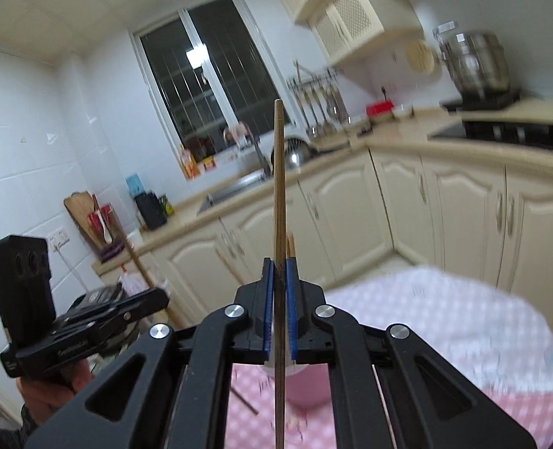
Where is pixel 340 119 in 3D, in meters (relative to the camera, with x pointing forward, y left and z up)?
(1.631, -0.478, 0.782)

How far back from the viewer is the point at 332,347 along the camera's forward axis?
0.070 m

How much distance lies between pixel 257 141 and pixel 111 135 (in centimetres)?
109.7

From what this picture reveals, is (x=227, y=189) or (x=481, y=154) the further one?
(x=227, y=189)

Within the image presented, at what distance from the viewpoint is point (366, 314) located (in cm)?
36.9

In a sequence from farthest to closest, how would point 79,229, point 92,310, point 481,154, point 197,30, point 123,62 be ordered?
point 197,30, point 123,62, point 79,229, point 481,154, point 92,310

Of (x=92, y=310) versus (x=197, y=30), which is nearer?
(x=92, y=310)

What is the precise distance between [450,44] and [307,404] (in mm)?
1089

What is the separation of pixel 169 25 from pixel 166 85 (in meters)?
0.551

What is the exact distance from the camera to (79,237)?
1078 mm

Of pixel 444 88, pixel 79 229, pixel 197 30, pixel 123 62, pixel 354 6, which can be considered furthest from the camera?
pixel 197 30

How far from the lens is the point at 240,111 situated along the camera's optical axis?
1614mm

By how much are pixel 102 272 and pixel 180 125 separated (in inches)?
45.46

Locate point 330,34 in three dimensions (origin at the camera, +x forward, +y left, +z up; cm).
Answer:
(121.9, -36.6, 127.6)

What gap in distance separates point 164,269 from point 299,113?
4.510ft

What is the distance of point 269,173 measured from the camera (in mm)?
1482

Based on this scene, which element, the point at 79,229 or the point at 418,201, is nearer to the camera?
the point at 418,201

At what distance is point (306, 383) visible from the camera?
9.27 inches

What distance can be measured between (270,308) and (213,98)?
5.918 ft

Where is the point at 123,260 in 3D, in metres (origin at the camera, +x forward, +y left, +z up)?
(1.144, 0.852, -0.217)

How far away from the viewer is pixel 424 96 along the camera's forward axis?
1.150 metres

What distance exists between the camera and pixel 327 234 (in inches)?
50.81

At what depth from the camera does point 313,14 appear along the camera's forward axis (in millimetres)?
1219
